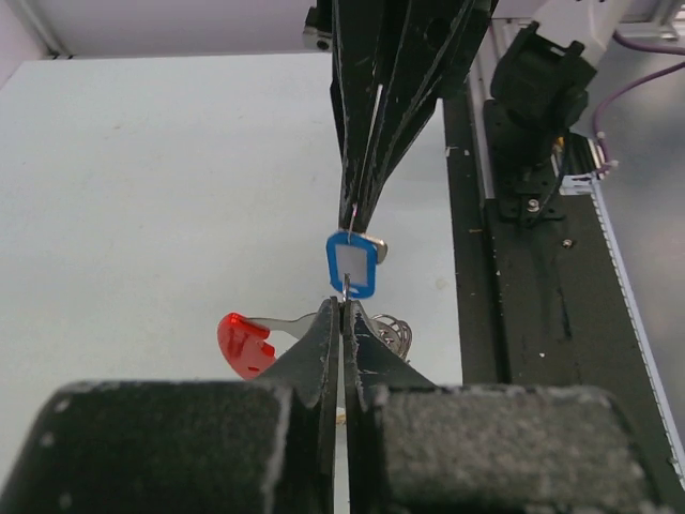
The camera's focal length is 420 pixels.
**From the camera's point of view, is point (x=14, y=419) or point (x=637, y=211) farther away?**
Point (x=637, y=211)

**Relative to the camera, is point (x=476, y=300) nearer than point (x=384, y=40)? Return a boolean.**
False

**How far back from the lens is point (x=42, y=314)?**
445 millimeters

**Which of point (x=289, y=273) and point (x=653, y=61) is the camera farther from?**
Point (x=653, y=61)

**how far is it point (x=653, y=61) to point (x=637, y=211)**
288 millimeters

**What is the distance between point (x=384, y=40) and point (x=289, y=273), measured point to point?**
323 millimeters

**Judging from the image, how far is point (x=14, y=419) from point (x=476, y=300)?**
456 millimeters

